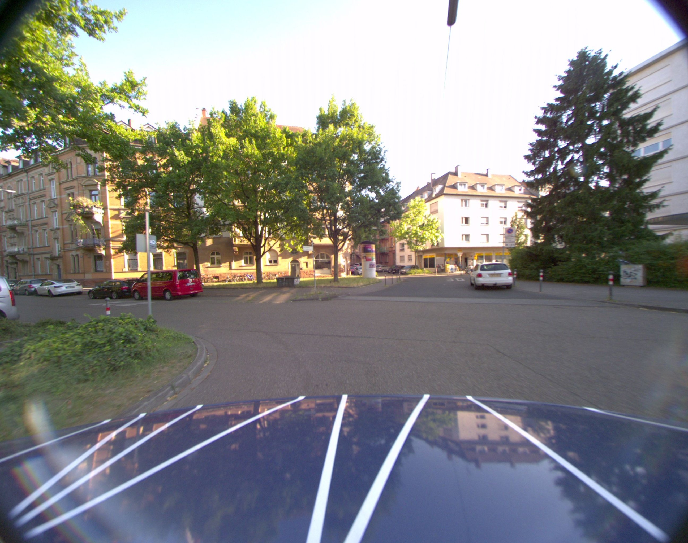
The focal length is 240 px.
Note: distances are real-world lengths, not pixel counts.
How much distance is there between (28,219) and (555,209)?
58222mm

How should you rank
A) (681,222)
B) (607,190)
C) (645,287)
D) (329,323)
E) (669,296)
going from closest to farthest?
(329,323)
(669,296)
(645,287)
(607,190)
(681,222)

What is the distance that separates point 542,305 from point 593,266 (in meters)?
8.01

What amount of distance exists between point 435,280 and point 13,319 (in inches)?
922

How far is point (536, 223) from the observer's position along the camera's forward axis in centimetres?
1644

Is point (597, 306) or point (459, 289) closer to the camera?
point (597, 306)

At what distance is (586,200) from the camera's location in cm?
1410

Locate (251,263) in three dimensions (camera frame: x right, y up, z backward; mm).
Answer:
(-13894, 1639, -35795)

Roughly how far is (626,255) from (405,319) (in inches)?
539

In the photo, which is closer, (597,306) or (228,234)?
(597,306)

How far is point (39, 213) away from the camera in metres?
31.5

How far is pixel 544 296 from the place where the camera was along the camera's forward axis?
397 inches

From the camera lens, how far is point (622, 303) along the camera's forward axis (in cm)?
811

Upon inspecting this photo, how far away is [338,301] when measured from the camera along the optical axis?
11700 mm

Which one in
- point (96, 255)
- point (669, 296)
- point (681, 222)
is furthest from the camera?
point (96, 255)

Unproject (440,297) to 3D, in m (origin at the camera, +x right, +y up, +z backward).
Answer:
(4.43, -1.07, -11.31)

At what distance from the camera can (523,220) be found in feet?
112

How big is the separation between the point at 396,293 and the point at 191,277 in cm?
1306

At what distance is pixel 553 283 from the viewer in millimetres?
14514

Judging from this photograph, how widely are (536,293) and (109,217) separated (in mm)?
39706

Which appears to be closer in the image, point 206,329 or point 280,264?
point 206,329

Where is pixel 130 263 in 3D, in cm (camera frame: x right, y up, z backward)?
(-2525, 122, -2839)

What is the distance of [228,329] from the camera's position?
23.5 feet
